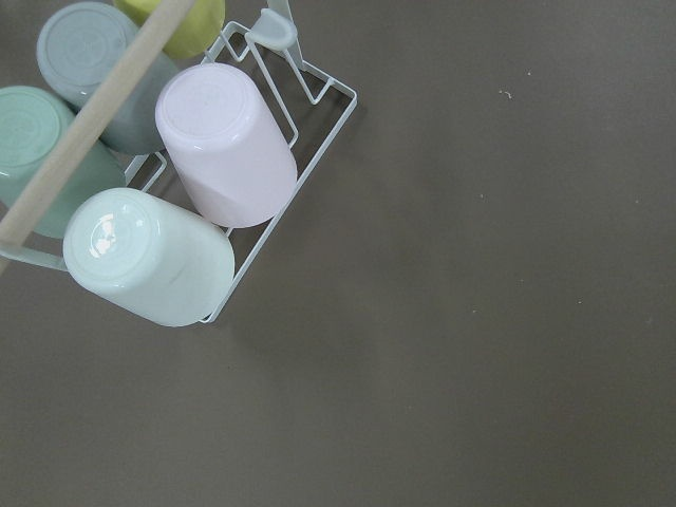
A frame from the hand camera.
Q1. Is it more than 0.1 m from the camera to pixel [177, 232]? (Y/N)
A1. Y.

Q2. If I'm looking through this camera, how far away is pixel [614, 475], in meters?
A2. 0.364 m.

Q3. Can you estimate how far pixel [111, 324] is from pixel [566, 288], in meters?
A3. 0.362 m.

Q4. please estimate depth for pixel [240, 387]
Report lengths in meters.
A4. 0.385 m.

